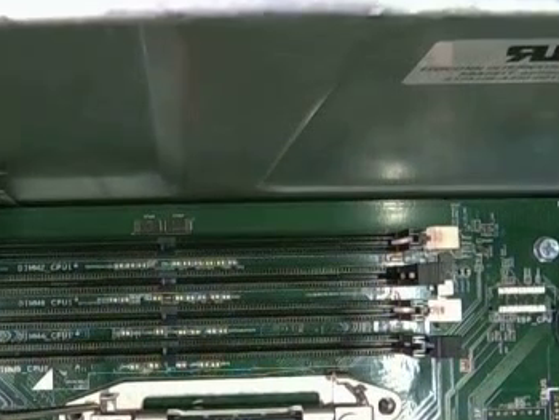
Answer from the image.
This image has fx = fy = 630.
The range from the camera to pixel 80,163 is 14.7 centimeters.
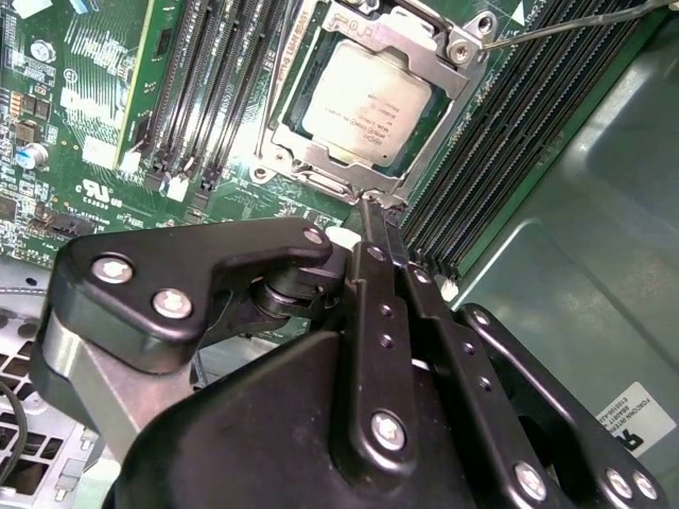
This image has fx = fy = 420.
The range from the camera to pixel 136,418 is 6.3 centimeters.
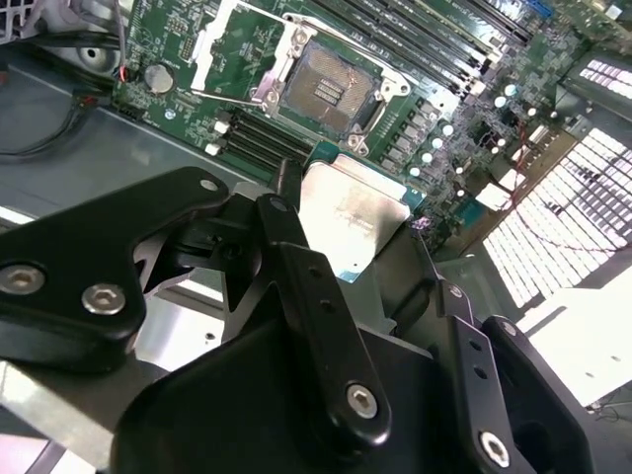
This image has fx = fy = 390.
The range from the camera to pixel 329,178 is 13.8 centimeters.
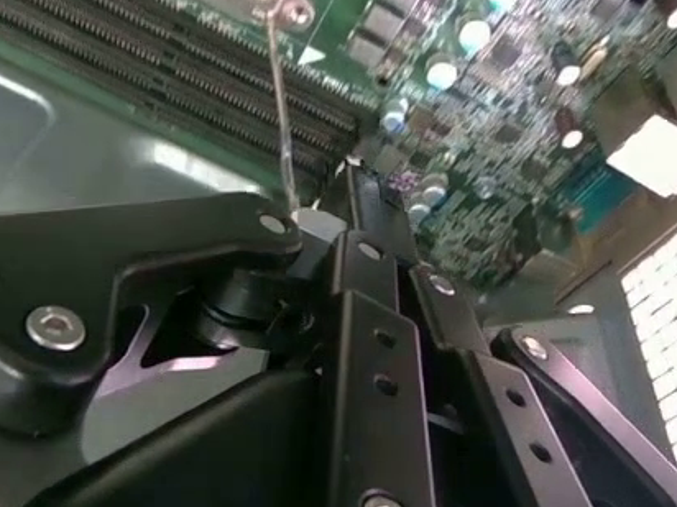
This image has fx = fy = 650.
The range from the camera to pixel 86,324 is 7.3 centimeters.
